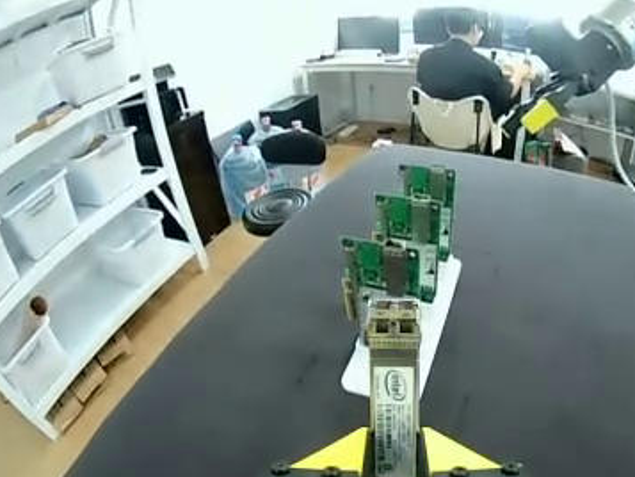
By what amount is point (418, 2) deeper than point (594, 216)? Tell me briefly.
213.4 cm farther.
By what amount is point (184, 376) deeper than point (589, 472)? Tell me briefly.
18.1 cm farther.
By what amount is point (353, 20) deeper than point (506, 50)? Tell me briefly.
57.2 cm farther.
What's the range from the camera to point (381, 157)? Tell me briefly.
Around 82.7 cm.
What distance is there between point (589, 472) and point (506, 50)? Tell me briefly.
303.7 cm
